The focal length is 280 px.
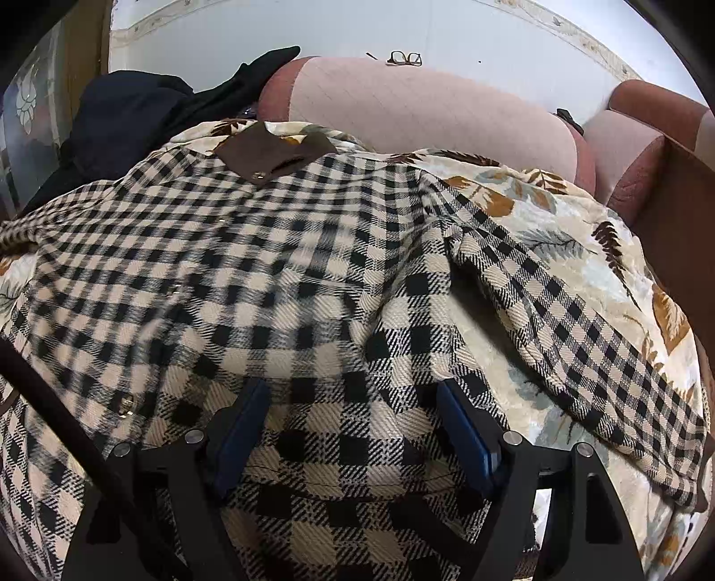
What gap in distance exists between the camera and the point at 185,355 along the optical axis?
0.120 metres

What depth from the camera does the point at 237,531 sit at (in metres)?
0.063

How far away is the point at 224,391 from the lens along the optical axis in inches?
4.55

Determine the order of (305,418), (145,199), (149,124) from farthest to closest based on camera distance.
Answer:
(149,124) → (145,199) → (305,418)

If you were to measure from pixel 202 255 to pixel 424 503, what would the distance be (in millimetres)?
203

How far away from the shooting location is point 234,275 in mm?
170

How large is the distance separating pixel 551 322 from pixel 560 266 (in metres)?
0.118

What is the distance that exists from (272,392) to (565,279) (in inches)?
11.73

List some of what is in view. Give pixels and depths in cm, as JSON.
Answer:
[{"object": "leaf-print cover", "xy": [577, 233], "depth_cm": 32.7}, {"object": "pink bolster", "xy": [425, 112], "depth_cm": 41.9}]

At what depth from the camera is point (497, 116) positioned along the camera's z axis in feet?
1.313

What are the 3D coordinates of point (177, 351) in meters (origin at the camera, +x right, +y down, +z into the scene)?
(-0.091, 0.023, 0.121)

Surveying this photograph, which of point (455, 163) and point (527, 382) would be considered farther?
point (455, 163)

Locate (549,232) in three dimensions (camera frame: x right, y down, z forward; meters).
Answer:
(0.271, -0.104, 0.298)

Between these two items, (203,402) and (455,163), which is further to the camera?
(455,163)

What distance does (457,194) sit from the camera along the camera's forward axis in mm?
278

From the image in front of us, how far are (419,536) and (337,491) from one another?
3.8 cm

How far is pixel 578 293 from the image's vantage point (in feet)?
0.708

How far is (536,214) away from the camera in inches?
12.97
